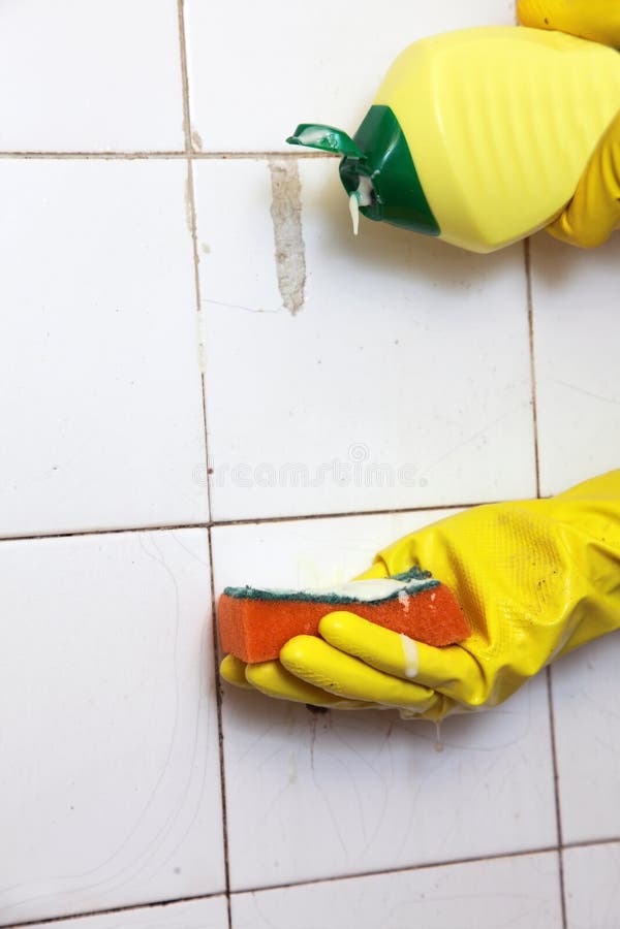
Prompt: So how long's the orange sponge at (363, 598)?
A: 5.1 centimetres
B: 15.5 centimetres
C: 2.9 centimetres
D: 8.9 centimetres
Response: D

Prompt: So how long's the green flip-top nozzle?
A: 2.8 centimetres
B: 13.3 centimetres
C: 6.1 centimetres
Response: A

Prompt: So how long's the green bottle cap at (375, 169)?
A: 0.9 centimetres
B: 6.2 centimetres
C: 3.2 centimetres
D: 1.7 centimetres
Response: B

Prompt: So how far away from us is the orange sponge at (363, 598) in this picture?
A: 53.8 centimetres
B: 78.5 centimetres
Response: A

